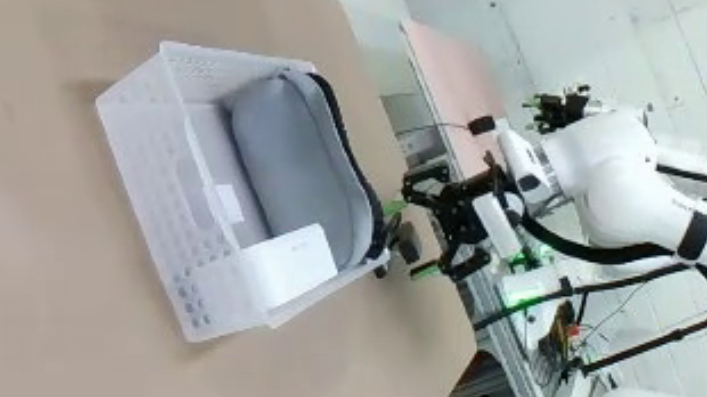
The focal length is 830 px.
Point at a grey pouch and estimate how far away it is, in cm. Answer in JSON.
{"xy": [293, 149], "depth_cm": 73.3}
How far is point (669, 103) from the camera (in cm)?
320.7
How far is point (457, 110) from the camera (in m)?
2.206
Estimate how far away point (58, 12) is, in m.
0.554
